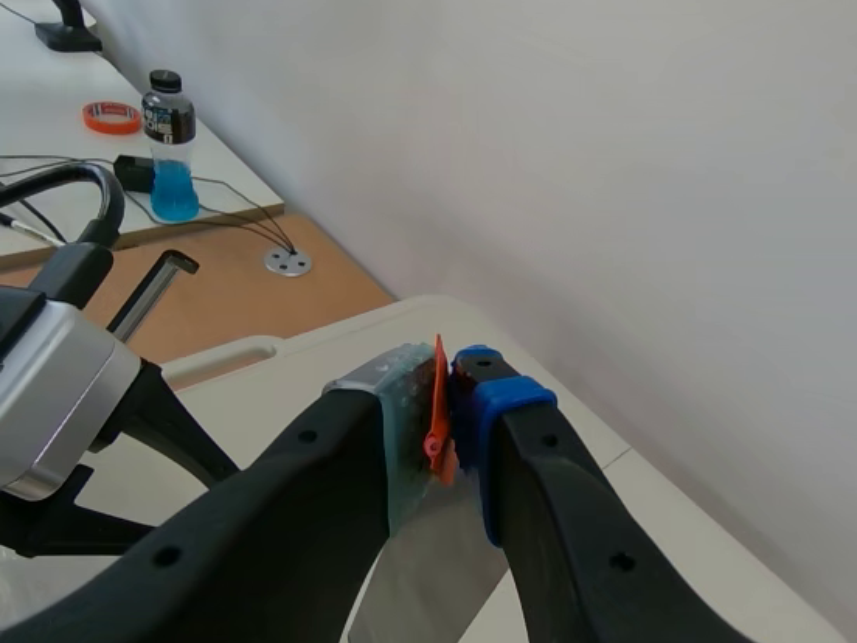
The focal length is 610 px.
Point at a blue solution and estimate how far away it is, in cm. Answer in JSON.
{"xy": [174, 194], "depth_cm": 93.8}
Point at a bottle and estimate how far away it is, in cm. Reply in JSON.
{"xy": [166, 109], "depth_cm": 83.5}
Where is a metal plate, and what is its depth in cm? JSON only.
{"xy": [287, 264], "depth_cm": 96.8}
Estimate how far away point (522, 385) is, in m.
0.106
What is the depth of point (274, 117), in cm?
104.3
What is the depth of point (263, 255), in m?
0.967
